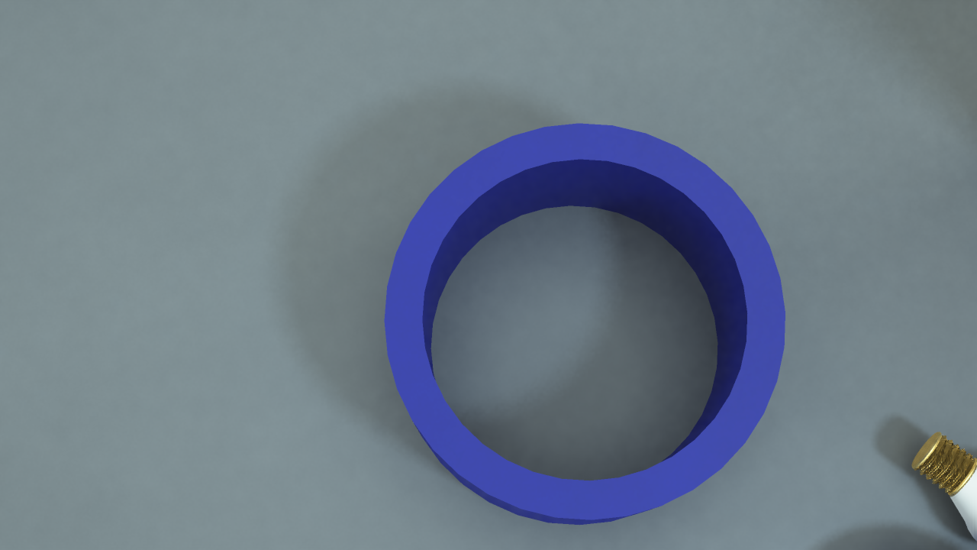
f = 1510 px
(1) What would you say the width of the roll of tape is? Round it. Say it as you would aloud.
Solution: nine centimetres
